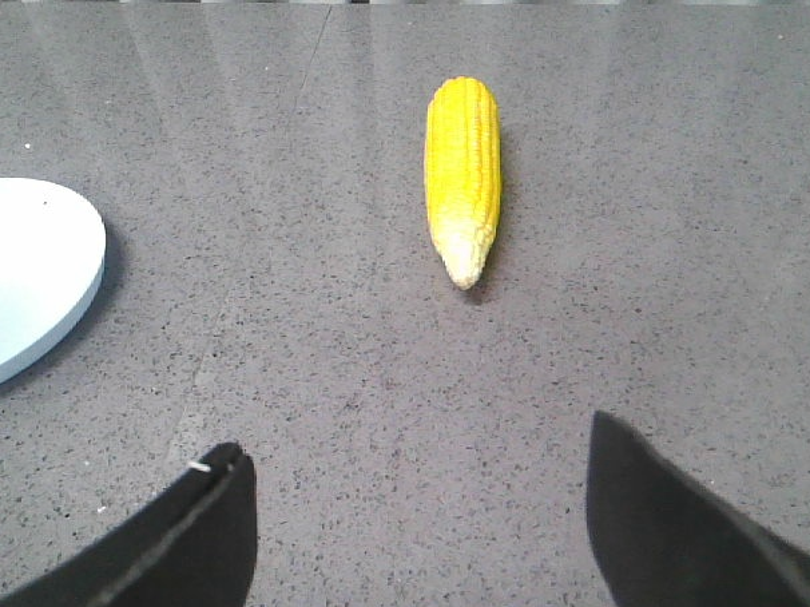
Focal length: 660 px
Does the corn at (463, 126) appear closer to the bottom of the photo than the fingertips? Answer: No.
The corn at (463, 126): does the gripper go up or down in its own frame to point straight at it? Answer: It's up in the gripper's frame.
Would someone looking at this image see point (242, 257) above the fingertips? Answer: Yes.
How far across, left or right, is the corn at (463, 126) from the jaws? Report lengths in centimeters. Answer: Close to 2.6 centimeters right.
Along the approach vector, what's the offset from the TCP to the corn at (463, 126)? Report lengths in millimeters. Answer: 333 millimeters.
